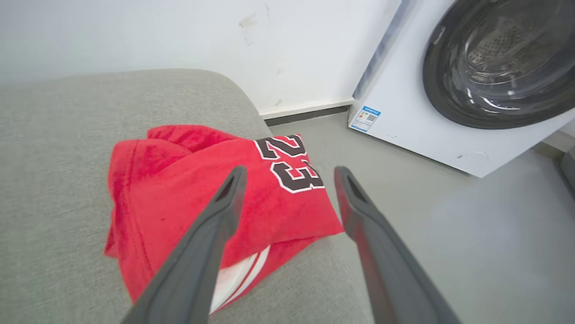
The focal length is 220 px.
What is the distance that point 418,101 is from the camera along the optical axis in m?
0.77

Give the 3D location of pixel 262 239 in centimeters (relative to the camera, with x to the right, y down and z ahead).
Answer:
(-2.2, 7.0, 19.1)

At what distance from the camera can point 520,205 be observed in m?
0.92

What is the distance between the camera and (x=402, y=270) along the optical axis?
63mm

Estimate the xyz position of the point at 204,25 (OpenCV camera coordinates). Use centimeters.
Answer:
(-18.3, -29.4, 48.2)

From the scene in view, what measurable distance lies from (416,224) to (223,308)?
0.77m

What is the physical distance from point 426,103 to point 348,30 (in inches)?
14.61

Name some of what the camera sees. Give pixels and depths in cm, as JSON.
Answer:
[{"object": "washer", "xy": [471, 112], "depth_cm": 69.7}, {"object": "garment", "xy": [179, 189], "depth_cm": 18.6}, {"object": "floor", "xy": [494, 234], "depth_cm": 79.5}]

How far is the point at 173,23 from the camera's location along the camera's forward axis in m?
0.45

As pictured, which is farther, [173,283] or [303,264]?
[303,264]

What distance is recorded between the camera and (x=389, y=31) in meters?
0.71

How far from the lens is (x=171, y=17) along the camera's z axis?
0.44 metres

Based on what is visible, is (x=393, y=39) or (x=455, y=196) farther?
(x=455, y=196)

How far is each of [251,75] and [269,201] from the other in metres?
0.51

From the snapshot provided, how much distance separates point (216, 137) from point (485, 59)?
791 mm

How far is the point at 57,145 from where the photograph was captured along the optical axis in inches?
8.73

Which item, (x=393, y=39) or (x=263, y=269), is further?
(x=393, y=39)

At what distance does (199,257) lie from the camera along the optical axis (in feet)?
0.21
